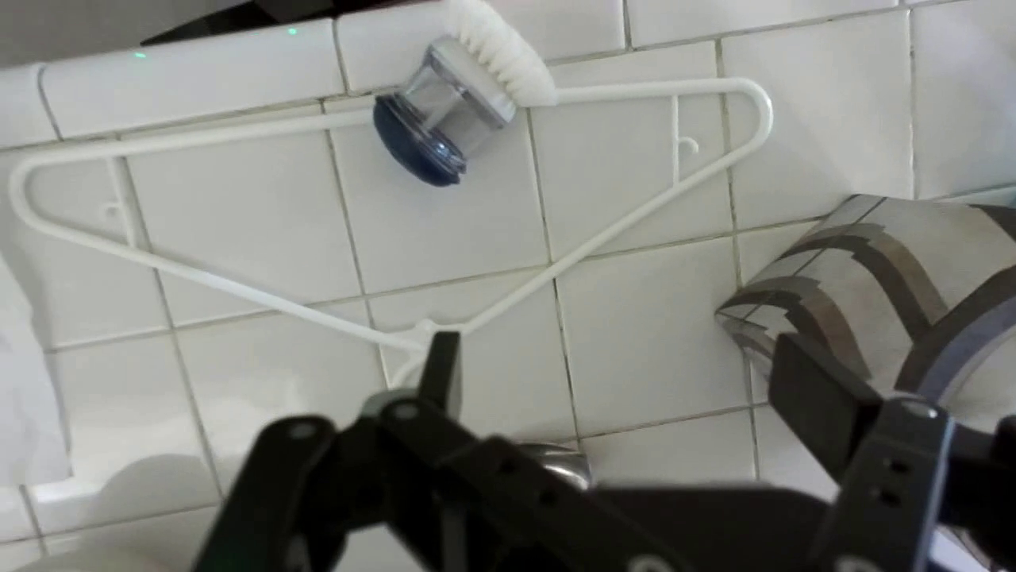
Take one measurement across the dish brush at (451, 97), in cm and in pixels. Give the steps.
Real size ≈ 8.1 cm
Endpoints: (392, 155), (518, 34)
Apparent size = √((518 − 392)² + (155 − 34)²) = 175 px
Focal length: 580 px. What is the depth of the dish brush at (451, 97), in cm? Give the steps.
Distance = focal length × real size / apparent size = 580 × 8.1 / 175 = 26.8 cm
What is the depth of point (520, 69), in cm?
27.0
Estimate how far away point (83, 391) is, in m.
0.341
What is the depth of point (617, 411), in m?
0.368
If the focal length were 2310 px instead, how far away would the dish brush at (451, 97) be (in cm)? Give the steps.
Distance = focal length × real size / apparent size = 2310 × 8.1 / 175 = 106.9 cm
